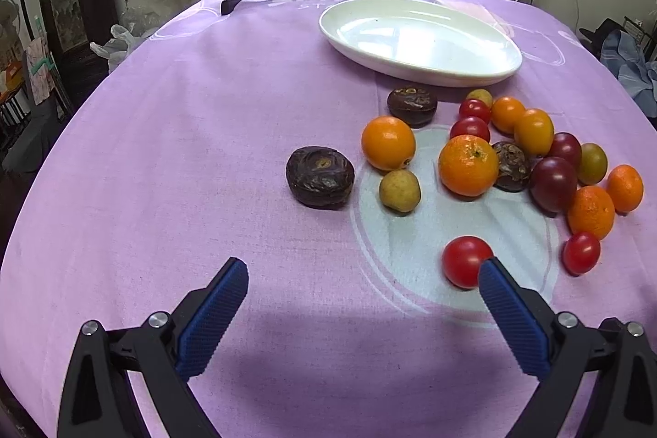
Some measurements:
Question: Estimate, in the real 3D scene, the distance from the red tomato at (462, 257) to the white plate at (406, 38). In meters, please. Round it.
Answer: 0.30 m

Question: Estimate, in the real 3D scene, the distance from the small orange at (467, 160) to the dark wrinkled fruit at (319, 175). In meters, please. Round it.
Answer: 0.10 m

Question: Determine the physical width of the dark wrinkled fruit at (319, 175). In meters, please. Round it.
Answer: 0.04 m

